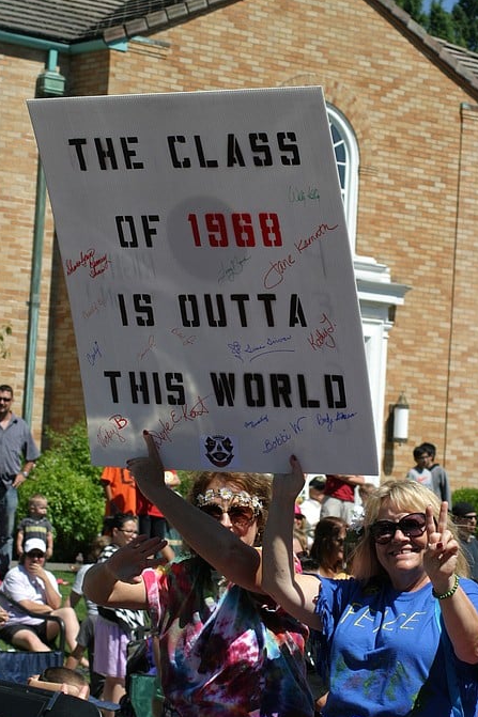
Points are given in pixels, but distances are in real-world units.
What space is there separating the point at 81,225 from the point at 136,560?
1075mm

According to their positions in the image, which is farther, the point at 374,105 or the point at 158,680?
the point at 374,105

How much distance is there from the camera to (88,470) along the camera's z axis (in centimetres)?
1709

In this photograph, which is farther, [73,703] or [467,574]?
[467,574]

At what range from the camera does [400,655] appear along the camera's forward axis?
4023 millimetres

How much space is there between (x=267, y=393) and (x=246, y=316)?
0.78 ft

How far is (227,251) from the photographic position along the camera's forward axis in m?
4.16

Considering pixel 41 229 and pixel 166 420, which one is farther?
pixel 41 229

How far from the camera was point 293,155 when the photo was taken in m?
3.88

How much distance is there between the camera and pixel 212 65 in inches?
777

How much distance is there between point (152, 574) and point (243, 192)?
1438 millimetres

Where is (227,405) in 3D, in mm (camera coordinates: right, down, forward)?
(-36, 143, 4275)

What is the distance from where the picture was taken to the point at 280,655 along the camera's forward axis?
451 centimetres

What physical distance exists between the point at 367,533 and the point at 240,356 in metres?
0.69

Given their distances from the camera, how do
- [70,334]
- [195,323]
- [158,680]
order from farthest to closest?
[70,334] > [158,680] > [195,323]

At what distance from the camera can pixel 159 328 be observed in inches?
171

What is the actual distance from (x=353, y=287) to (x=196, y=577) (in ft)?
4.27

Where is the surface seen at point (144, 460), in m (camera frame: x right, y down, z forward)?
(-0.29, 0.32, 4.42)

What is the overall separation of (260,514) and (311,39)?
55.1 feet

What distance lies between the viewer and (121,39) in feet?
61.9

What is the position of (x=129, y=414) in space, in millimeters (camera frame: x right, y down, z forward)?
(-345, 176, 4465)

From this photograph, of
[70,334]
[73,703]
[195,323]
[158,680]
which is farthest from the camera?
[70,334]

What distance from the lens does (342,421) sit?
13.4ft
